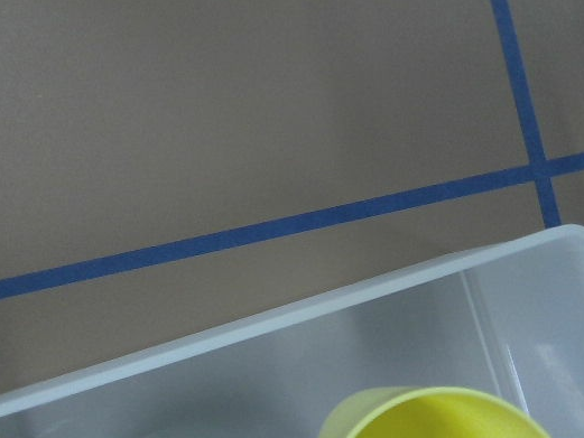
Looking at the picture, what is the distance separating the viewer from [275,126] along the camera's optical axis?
29.5 centimetres

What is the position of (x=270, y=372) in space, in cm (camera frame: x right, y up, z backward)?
(-1.2, -8.4, -28.3)

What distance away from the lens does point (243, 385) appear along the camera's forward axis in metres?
0.282

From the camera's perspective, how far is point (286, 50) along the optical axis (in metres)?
0.299

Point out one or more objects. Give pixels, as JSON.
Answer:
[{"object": "box", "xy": [262, 334]}]

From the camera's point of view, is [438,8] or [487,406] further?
[438,8]

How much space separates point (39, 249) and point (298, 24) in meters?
0.190

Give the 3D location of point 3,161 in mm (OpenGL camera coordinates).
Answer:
(-155, 31, -280)

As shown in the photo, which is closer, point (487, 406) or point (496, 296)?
point (487, 406)

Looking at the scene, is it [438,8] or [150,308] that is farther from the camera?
[438,8]

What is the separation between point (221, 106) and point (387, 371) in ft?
0.571

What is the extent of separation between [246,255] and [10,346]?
13.3 cm

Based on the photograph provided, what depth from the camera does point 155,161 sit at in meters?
0.287

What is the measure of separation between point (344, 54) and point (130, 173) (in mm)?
138

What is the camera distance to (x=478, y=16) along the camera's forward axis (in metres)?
0.311

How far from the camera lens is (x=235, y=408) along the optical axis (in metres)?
0.280

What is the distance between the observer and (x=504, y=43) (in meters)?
0.312

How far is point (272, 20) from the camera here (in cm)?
30.0
